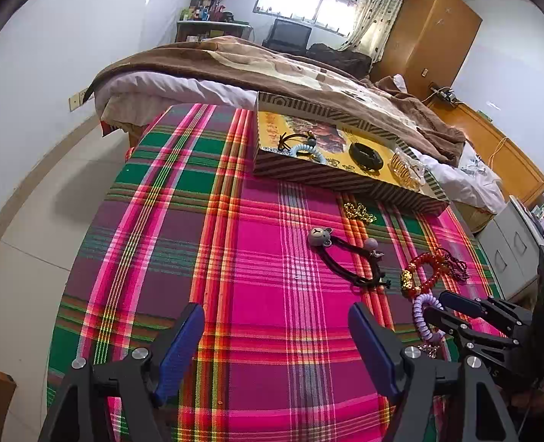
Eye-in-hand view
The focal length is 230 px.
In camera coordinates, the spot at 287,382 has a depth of 13 cm.
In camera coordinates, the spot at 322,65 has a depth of 159 cm.
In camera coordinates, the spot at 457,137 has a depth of 104 cm.
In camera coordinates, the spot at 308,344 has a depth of 15 cm.
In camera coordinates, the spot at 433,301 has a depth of 20 cm.
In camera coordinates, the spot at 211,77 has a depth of 60 cm.
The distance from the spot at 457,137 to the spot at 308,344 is 156 cm.
